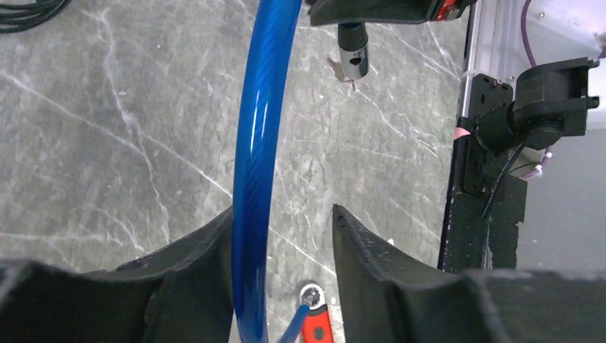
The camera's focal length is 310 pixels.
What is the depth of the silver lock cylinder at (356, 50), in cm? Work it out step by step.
Actual size ≈ 2.3 cm
Edge pixels: (339, 51), (367, 50)
Size in pixels = √((367 − 339)² + (51 − 50)²) = 28 px
Distance from the camera = focal length × actual size ÷ size in pixels = 310 × 2.3 ÷ 28 = 25.5 cm
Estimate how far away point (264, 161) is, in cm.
9.4
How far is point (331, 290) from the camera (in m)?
0.378
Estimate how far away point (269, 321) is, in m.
0.355
